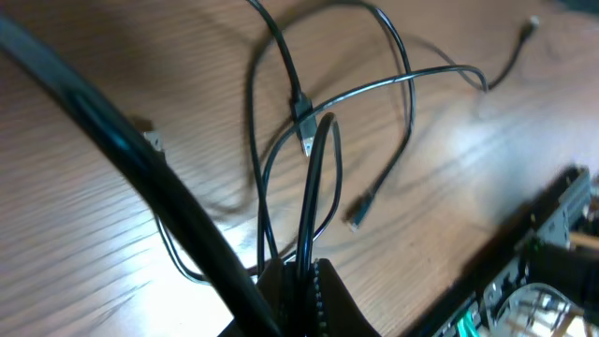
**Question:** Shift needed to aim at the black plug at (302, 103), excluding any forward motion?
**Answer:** 0.1 centimeters right / 1.8 centimeters up

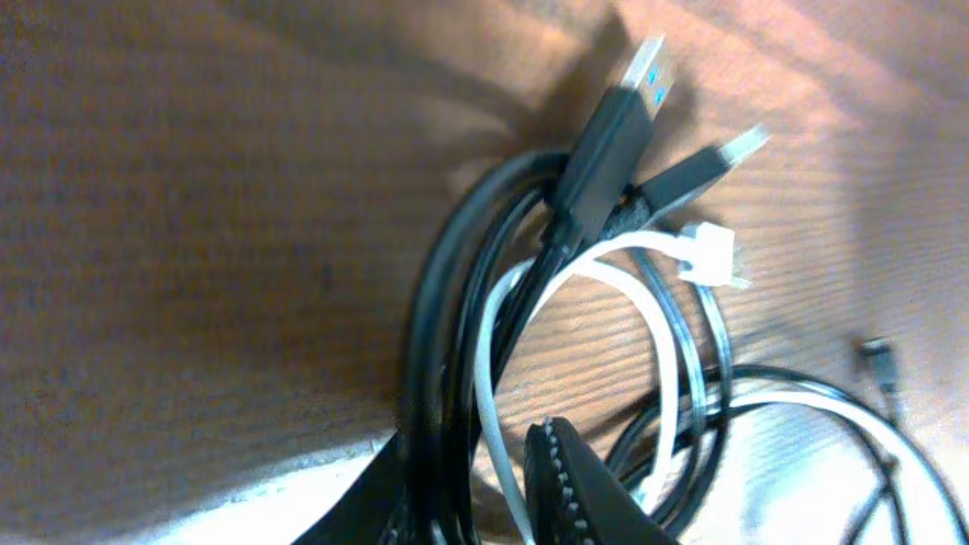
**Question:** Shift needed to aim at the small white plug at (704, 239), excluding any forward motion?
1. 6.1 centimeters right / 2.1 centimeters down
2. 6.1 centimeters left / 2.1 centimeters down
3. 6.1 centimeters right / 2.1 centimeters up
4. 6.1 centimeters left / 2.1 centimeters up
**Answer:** 3. 6.1 centimeters right / 2.1 centimeters up

